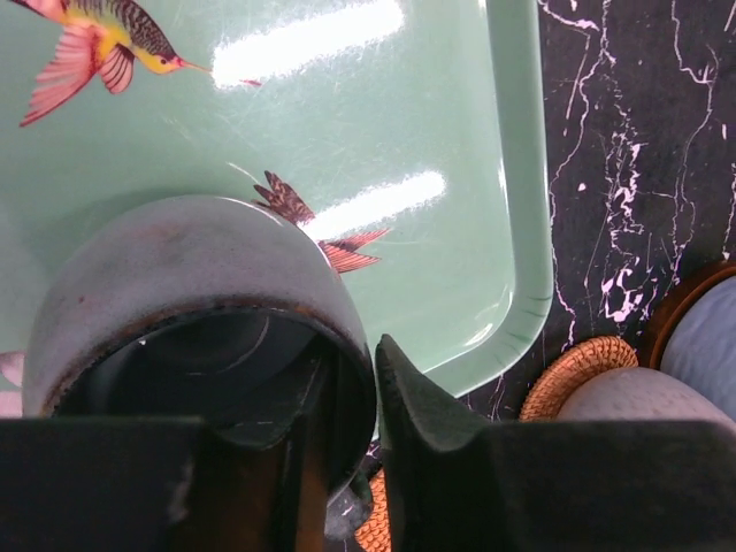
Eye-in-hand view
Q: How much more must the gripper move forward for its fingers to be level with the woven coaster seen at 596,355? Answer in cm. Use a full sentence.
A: The woven coaster seen at 596,355 lies ahead of the gripper tips, along the gripper axis, by 6.8 cm.
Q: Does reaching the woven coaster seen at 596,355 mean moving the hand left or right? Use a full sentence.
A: To grasp the woven coaster seen at 596,355, the jaws have to slide right.
